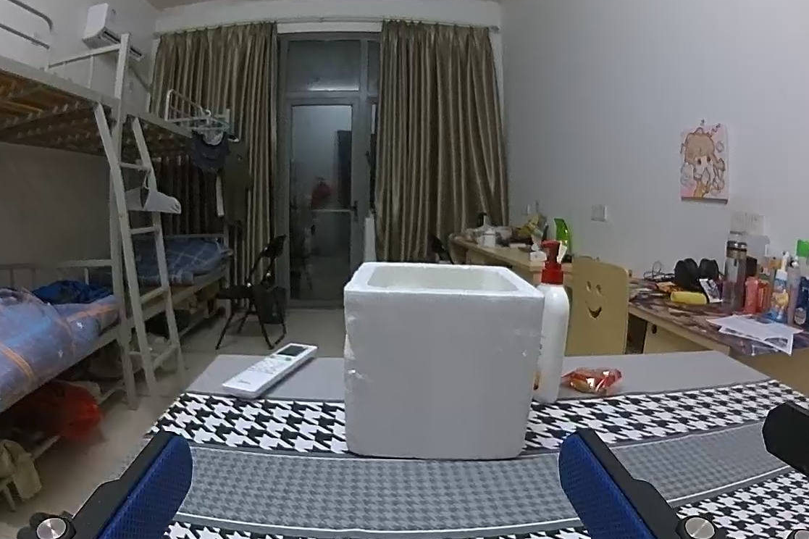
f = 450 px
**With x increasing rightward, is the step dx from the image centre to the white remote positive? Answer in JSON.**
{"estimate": "no"}

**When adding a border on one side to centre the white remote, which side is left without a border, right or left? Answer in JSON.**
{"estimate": "right"}

